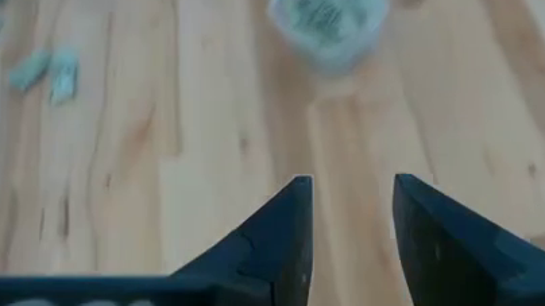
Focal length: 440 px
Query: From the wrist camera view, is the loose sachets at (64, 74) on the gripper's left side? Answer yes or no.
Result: yes
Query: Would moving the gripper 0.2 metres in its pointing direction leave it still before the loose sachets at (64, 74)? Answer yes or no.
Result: yes
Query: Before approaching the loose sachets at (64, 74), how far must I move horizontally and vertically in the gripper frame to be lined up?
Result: left 0.255 metres, down 0.046 metres
